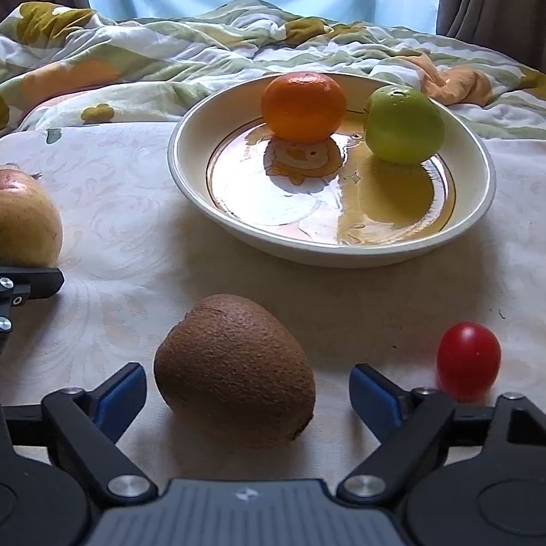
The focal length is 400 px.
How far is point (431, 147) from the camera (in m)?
0.215
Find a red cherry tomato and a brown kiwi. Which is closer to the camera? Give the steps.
Red cherry tomato: pixel (469, 361), depth ≈ 13.8 cm
Brown kiwi: pixel (237, 369), depth ≈ 11.0 cm
Comparison: 11.0 < 13.8
Closer: brown kiwi
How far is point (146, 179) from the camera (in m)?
0.260
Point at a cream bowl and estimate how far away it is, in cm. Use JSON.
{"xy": [469, 213], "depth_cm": 17.7}
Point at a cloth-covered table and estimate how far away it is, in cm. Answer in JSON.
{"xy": [132, 278], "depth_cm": 20.4}
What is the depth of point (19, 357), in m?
0.177
